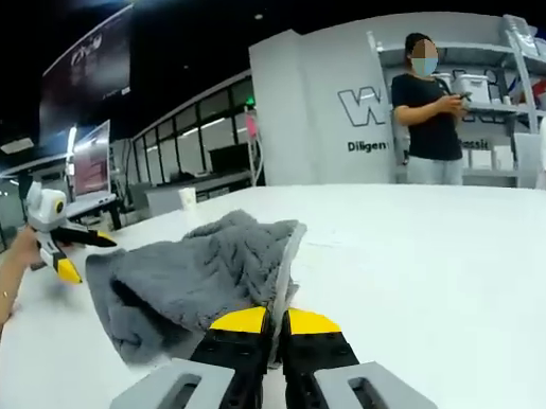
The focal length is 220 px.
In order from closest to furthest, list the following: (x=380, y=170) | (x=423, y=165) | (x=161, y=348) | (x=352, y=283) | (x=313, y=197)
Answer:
(x=161, y=348) < (x=352, y=283) < (x=313, y=197) < (x=423, y=165) < (x=380, y=170)

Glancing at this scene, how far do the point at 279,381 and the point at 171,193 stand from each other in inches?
98.04

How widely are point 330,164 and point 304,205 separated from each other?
210.4cm

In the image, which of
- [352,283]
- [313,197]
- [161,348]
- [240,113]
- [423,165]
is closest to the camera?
[161,348]

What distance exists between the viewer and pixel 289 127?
2.63 metres

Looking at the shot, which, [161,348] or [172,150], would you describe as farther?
[172,150]

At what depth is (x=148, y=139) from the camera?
537.0cm

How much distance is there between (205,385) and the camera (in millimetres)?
45

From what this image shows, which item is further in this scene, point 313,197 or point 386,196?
point 313,197

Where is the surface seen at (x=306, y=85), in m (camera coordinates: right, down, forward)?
(0.428, -1.480, 2.493)

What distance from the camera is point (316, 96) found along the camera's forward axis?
251.9 cm

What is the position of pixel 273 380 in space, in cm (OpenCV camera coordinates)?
(0.1, 13.6, 13.4)

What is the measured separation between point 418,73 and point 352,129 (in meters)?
1.47

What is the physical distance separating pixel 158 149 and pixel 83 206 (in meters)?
5.66

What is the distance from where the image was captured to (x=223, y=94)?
382.3 centimetres

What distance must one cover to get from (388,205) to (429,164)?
70.2 centimetres

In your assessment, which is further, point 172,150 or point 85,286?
point 172,150

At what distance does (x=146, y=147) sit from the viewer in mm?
5473

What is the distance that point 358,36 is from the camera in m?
2.00

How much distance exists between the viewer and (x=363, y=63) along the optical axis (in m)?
2.10

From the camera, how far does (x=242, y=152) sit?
11.878 feet

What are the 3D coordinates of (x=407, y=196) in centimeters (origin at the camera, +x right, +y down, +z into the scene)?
(42.9, -2.6, 62.5)

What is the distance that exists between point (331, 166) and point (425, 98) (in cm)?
175.4
